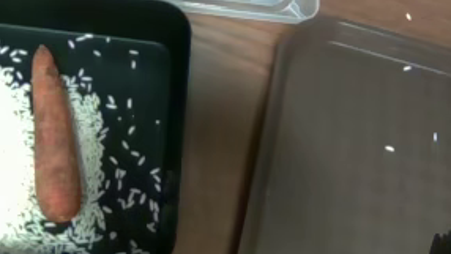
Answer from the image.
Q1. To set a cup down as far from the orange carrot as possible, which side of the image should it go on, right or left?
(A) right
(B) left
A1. A

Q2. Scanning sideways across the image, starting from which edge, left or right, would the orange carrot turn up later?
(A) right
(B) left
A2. A

